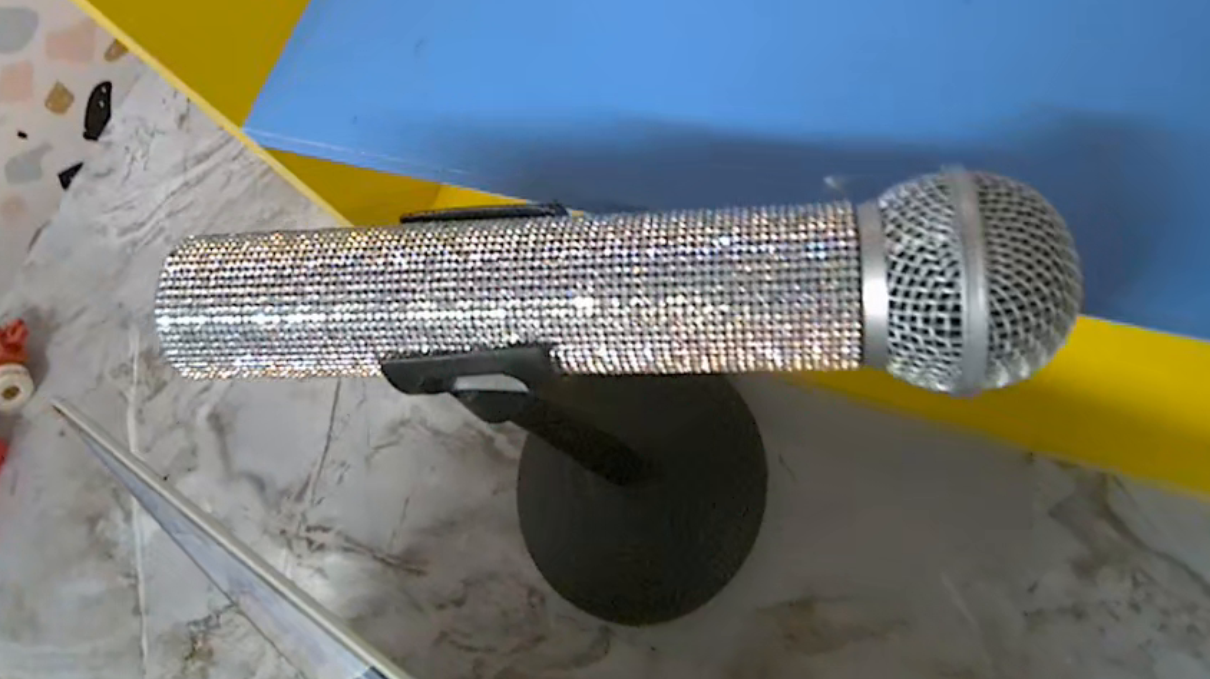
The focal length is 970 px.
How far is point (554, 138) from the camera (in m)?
0.343
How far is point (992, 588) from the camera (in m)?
0.349
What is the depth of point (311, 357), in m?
0.258
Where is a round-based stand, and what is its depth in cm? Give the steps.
Position in the image: (642, 546)
Edge pixels: (518, 503), (764, 498)
Size in pixels = sqrt((764 - 518)^2 + (503 - 498)^2) = 246 px
Actual size: about 10.8 cm
Depth = focal length * actual size / size in pixels = 970 * 10.8 / 246 = 42.6 cm
